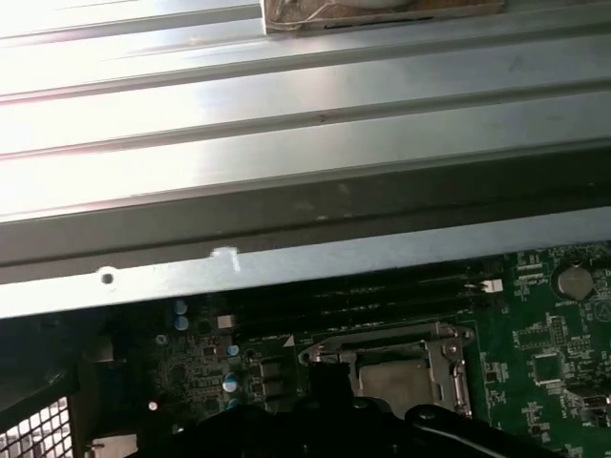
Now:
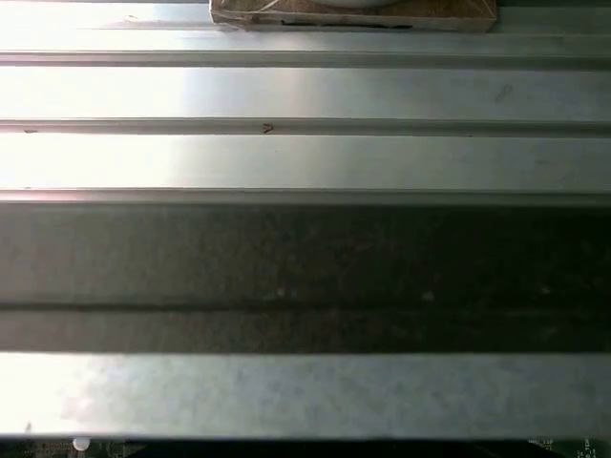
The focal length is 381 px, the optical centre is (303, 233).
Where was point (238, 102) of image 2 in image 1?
[295, 100]
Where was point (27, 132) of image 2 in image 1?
[124, 148]
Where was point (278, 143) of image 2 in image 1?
[333, 130]
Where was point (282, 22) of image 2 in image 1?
[324, 27]
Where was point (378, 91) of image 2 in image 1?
[410, 76]
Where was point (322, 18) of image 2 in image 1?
[357, 20]
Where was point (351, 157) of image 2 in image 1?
[395, 135]
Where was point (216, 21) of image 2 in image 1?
[268, 33]
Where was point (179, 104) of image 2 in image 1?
[246, 107]
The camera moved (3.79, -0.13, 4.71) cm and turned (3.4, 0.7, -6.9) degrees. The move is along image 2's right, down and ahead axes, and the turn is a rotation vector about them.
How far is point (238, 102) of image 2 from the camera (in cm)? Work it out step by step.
In image 1: (295, 100)
Lens distortion: small
With the camera's turn undone = (295, 100) rotated by (-3.4, -0.7, 6.9) degrees = (305, 125)
Shift in x = 305 - 238 = 67 px
Pixels from centre = 305 - 303 = 2 px
Depth = (focal length * move right - pixels from centre * move ahead) / shift = (381 * 3.79 - 2 * 4.71) / 67 = (1443.99 - 9.42) / 67 = 1434.57 / 67 = 21.4 cm
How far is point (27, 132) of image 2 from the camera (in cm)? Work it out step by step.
In image 1: (124, 148)
Lens distortion: small
With the camera's turn undone = (124, 148) rotated by (-3.4, -0.7, 6.9) degrees = (131, 150)
Shift in x = 131 - 27 = 104 px
Pixels from centre = 131 - 303 = -172 px
Depth = (focal length * move right - pixels from centre * move ahead) / shift = (381 * 3.79 - (-172) * 4.71) / 104 = (1443.99 - (-810.12)) / 104 = 2254.11 / 104 = 21.7 cm
